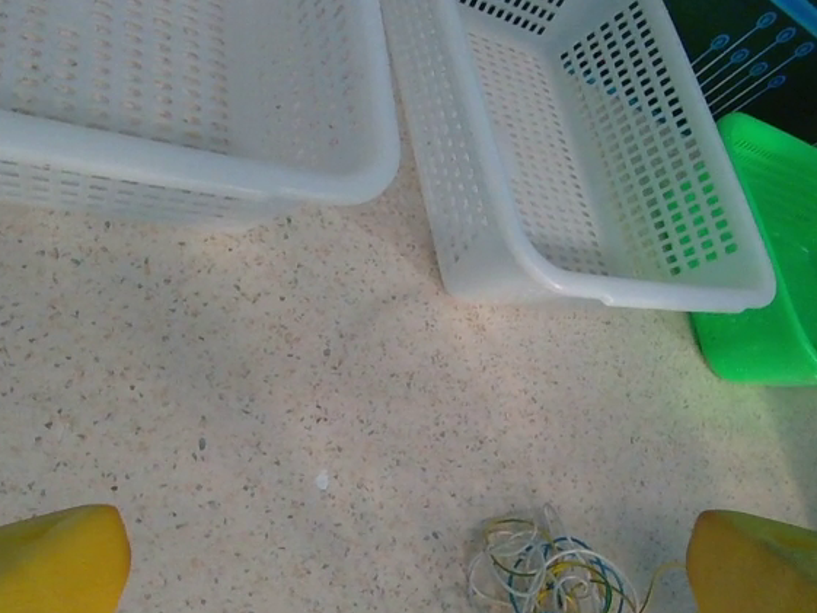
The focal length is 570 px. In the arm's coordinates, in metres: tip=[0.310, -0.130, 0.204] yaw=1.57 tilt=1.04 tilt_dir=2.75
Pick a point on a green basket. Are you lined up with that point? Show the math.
Green basket: at (803, 339)
Where the gripper would land if lowered vertically: (167, 575)
Error right in the image ≈ 0.402 m
Error up in the image ≈ 0.167 m
Image right, in the arm's axes = (cos(yaw), sin(yaw)) = (cos(1.57), sin(1.57)) = (0.001, 1.000)
Image up, in the arm's axes = (-sin(yaw), cos(yaw)) = (-1.000, 0.001)
Move = error right × image right + error up × image up = 0.402 × (0.001, 1.000) + 0.167 × (-1.000, 0.001) = (-0.167, 0.402) m
New position = tip + move = (0.310, -0.130) + (-0.167, 0.402) = (0.143, 0.272) m
Length of the move = √((-0.167)² + 0.402²) = 0.435 m
Lined up (within 0.02 m)? 0.435 ≥ 0.02, so no
